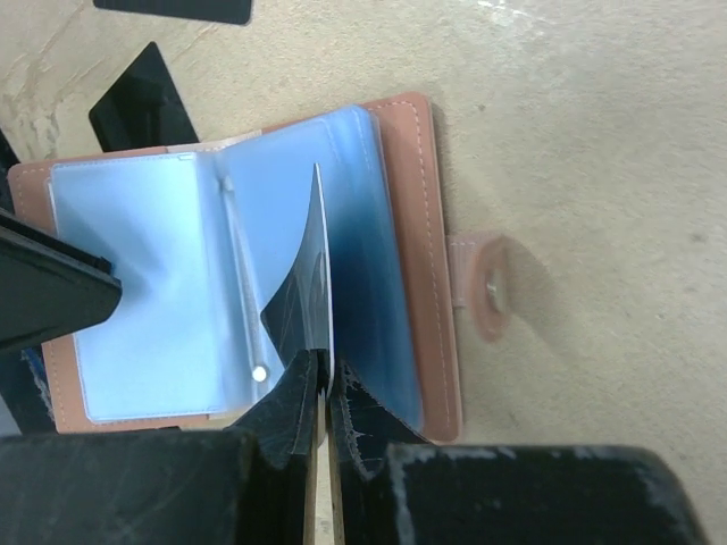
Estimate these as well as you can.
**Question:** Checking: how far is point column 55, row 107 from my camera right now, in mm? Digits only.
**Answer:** 222

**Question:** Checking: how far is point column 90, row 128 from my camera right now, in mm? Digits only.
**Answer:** 214

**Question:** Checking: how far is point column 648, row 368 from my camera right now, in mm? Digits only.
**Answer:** 130

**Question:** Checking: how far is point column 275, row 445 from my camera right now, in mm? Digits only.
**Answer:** 76

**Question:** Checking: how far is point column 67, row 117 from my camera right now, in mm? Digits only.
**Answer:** 220

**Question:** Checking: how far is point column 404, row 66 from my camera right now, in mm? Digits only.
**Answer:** 145

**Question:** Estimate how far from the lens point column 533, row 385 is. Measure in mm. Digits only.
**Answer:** 144

